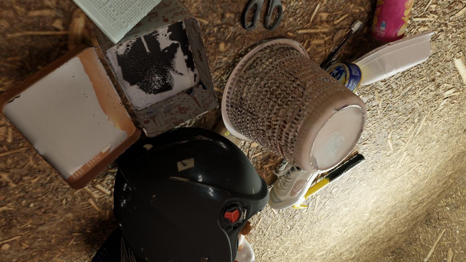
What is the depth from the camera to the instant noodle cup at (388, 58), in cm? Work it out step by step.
Edges: (353, 61), (432, 33)
Actual size across the line of sight ≈ 18.7 cm
Size in pixels = √((432 − 353)² + (61 − 33)²) = 84 px
Focal length ≈ 330 px
Depth = focal length × actual size / size in pixels = 330 × 18.7 / 84 = 73.5 cm
